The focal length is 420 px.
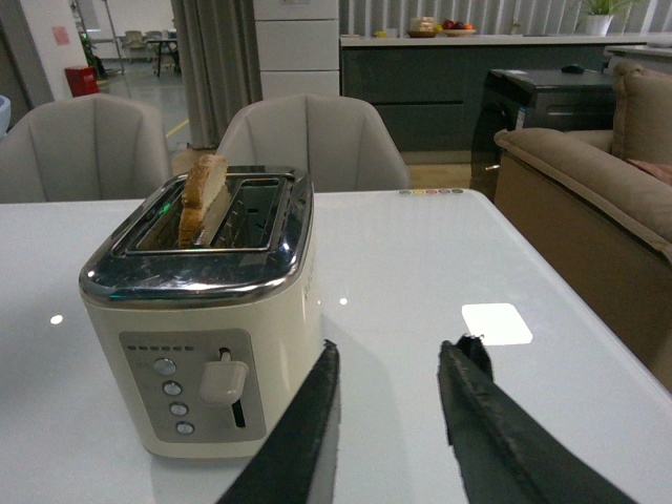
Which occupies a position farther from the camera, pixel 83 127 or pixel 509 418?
pixel 83 127

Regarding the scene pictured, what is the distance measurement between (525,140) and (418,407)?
1.493m

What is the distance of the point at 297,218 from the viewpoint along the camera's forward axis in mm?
339

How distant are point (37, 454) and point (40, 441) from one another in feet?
0.043

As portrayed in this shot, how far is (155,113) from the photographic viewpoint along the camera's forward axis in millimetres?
1052

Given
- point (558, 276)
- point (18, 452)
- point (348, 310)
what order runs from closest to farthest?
point (18, 452) < point (348, 310) < point (558, 276)

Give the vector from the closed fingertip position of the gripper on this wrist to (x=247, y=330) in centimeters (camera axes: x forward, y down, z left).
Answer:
(16.5, 2.4, 6.5)

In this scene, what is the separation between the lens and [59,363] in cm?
46.5

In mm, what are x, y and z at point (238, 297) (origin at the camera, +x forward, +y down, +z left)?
(256, 25, 60)

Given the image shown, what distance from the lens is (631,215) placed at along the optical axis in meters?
1.040

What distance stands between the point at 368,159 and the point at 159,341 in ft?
2.768

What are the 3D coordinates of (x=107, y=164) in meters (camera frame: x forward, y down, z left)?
(1.048, -0.234, 0.580)

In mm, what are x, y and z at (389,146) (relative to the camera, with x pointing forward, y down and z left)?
(1016, -269, -126)

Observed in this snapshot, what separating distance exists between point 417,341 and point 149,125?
0.884m

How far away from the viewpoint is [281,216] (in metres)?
0.343

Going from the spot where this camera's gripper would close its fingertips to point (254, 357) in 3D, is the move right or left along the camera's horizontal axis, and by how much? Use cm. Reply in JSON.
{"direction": "left", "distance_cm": 6.3}

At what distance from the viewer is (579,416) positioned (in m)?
0.400

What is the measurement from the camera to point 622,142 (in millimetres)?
1510

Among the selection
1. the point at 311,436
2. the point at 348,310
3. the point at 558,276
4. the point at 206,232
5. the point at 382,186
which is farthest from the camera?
the point at 382,186

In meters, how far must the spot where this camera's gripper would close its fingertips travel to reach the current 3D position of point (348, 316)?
0.436

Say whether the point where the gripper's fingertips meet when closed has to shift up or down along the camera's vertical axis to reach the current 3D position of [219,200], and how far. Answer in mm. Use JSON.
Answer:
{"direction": "up", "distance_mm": 75}

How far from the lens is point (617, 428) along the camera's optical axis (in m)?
0.386

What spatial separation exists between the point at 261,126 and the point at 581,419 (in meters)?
0.908

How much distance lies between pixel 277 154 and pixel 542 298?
728 millimetres

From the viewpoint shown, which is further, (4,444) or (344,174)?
(344,174)

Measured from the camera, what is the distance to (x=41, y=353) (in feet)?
1.574

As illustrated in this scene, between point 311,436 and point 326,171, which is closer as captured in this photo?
point 311,436
